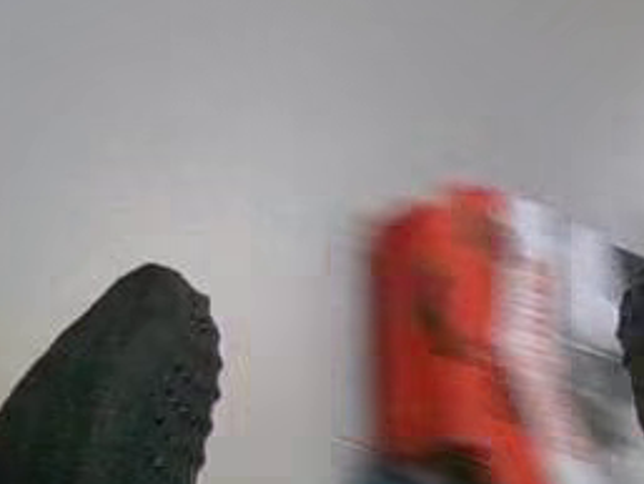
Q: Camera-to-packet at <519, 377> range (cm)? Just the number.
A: 16.6
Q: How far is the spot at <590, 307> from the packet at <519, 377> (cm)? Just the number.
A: 3.3
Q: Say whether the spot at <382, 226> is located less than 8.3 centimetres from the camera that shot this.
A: no
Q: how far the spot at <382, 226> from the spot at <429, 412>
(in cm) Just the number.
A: 5.7
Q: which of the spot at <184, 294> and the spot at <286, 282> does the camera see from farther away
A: spot at <286, 282>
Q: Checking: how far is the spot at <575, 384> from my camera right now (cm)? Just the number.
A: 17.4
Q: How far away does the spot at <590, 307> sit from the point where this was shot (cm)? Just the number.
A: 19.2
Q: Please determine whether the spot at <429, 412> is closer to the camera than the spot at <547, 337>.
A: yes
